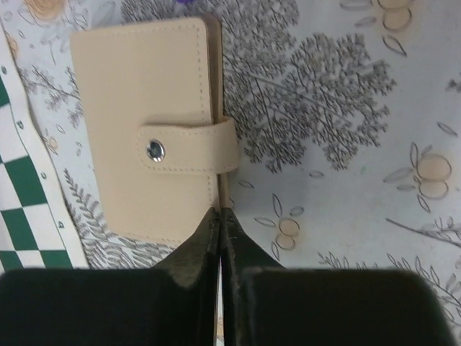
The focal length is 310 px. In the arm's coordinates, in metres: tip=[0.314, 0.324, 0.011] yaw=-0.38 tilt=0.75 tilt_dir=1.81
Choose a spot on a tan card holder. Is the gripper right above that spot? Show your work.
Tan card holder: at (148, 64)
Going straight down, the gripper lands at: (226, 210)
Gap right in the image ≈ -0.027 m
Gap up in the image ≈ 0.069 m
Image right, in the arm's axes = (cos(yaw), sin(yaw)) = (cos(-0.38), sin(-0.38)) = (0.929, -0.371)
Image up, in the arm's axes = (-sin(yaw), cos(yaw)) = (0.371, 0.929)
Move = gap right × image right + gap up × image up = -0.027 × (0.929, -0.371) + 0.069 × (0.371, 0.929) = (0.001, 0.074) m
Target = tip + move = (0.314, 0.324) + (0.001, 0.074) = (0.315, 0.398) m
Length of the move = √(0.001² + 0.074²) = 0.074 m
Lined up (within 0.02 m)? 0.074 ≥ 0.02, so no
